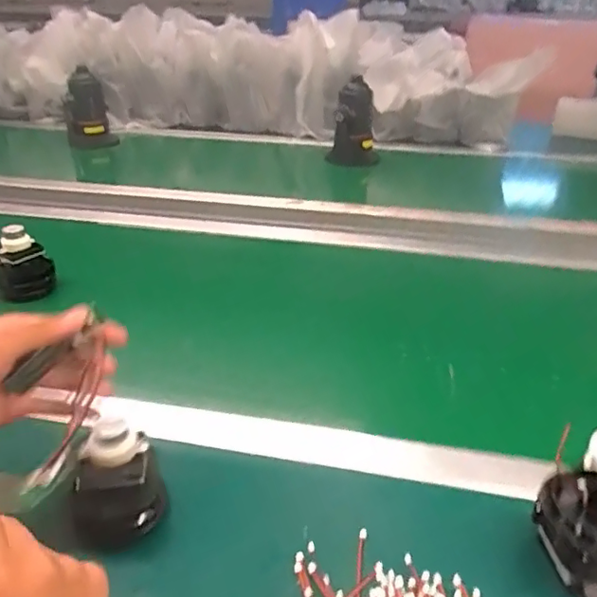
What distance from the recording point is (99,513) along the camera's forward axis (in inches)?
14.79

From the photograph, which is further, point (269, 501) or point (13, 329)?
point (269, 501)

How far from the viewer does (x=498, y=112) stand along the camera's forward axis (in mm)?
1259

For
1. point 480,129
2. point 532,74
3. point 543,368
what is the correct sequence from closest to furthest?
point 543,368, point 532,74, point 480,129

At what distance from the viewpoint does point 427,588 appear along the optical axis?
367mm

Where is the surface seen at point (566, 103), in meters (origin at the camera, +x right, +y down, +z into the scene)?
(0.684, -0.497, 1.422)

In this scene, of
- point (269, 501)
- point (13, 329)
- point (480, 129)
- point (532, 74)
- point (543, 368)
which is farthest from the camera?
point (480, 129)

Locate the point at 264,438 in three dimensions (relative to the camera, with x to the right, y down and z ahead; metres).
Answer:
(-0.030, 0.126, 0.503)

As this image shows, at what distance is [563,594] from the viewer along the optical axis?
368 millimetres

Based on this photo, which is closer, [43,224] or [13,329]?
[13,329]

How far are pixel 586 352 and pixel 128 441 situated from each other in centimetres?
69.5

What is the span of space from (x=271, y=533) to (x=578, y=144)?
4.442 feet

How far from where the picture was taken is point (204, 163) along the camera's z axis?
133.6 centimetres

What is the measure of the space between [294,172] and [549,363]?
0.713m

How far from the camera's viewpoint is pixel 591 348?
81.2cm

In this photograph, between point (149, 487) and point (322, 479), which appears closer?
point (149, 487)

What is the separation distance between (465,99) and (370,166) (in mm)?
286

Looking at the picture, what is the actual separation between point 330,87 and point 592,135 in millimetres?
676

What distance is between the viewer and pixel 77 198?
1018 mm

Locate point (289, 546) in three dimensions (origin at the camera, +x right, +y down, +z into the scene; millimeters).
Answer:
(-6, 177, 398)

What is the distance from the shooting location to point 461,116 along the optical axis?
4.243 ft

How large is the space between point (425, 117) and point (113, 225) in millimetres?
788

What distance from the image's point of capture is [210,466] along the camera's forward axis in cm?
46.3
